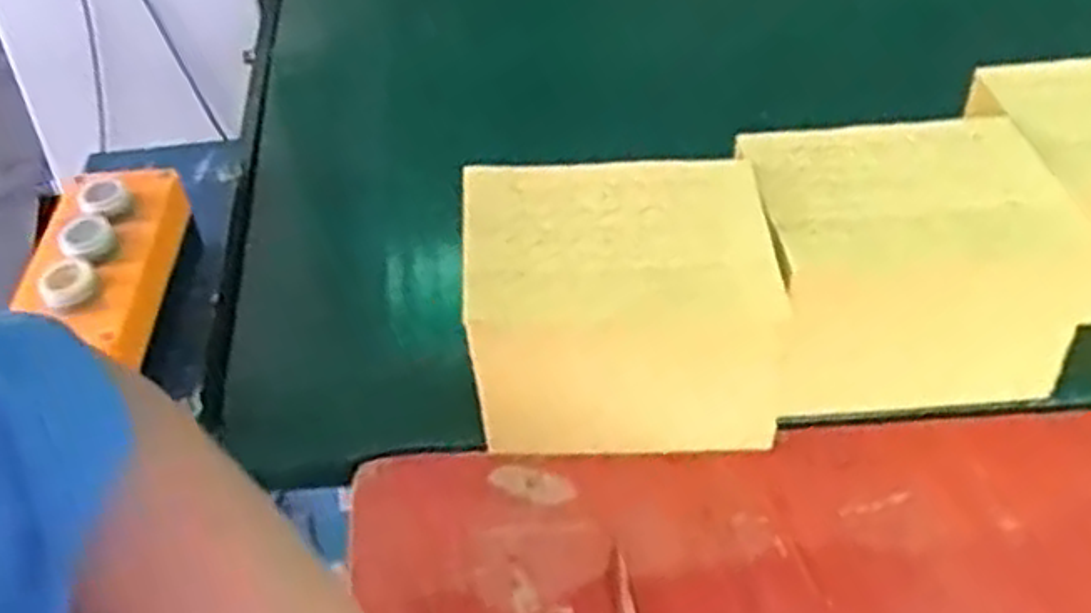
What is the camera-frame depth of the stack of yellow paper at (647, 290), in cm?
61.8
